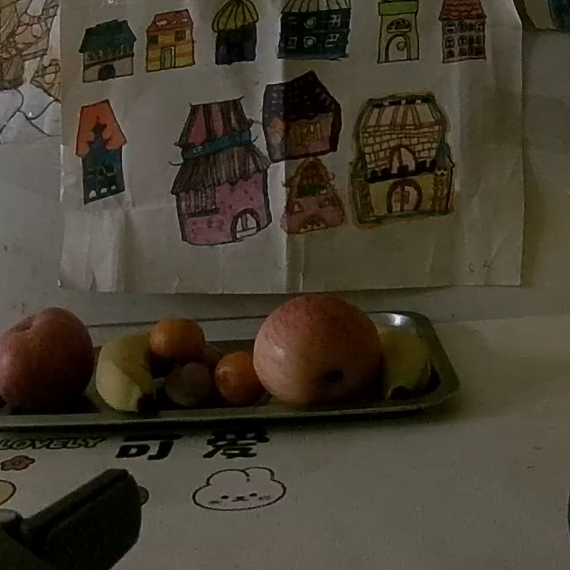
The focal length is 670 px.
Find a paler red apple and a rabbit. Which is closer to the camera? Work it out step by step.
Paler red apple: at (317, 361), depth ≈ 33.9 cm
Rabbit: at (242, 490), depth ≈ 28.8 cm
Comparison: 28.8 < 33.9
Answer: rabbit
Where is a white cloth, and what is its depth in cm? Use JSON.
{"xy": [439, 501], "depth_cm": 26.8}
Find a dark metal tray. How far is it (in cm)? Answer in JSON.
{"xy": [421, 402], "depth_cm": 34.6}
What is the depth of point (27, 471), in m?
0.307
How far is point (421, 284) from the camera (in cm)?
53.6
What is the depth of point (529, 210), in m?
0.534
